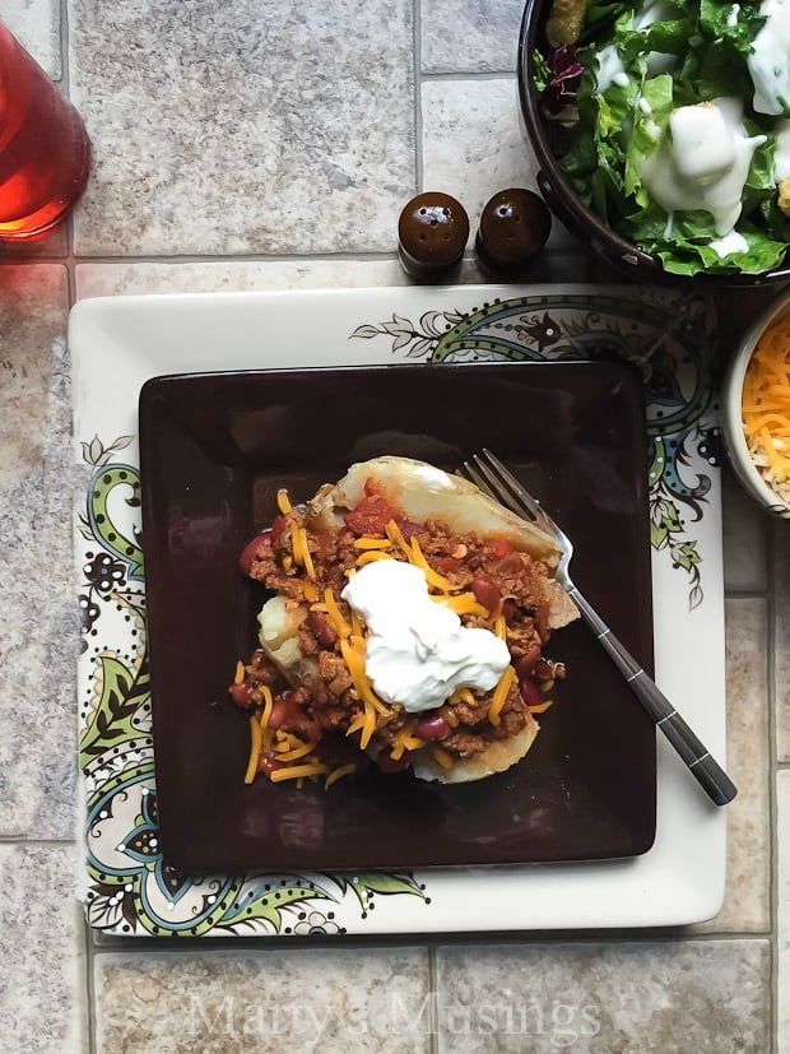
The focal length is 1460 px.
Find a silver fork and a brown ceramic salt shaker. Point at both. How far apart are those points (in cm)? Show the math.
Silver fork: at (618, 653), depth ~ 62.5 cm
Brown ceramic salt shaker: at (512, 231), depth ~ 61.7 cm
Gap across the image ~ 18.5 cm
Depth gap = 62.5 - 61.7 = 0.8 cm
Total distance = sqrt(gap across the image**2 + depth gap**2) = sqrt(18.5**2 + 0.8**2) = 18.5 cm
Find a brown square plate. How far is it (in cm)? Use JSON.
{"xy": [221, 607], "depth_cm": 63.5}
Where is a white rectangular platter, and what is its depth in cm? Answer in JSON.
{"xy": [359, 342], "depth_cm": 63.8}
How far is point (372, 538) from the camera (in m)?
0.61
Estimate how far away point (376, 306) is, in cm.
63.5
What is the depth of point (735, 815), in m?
0.67
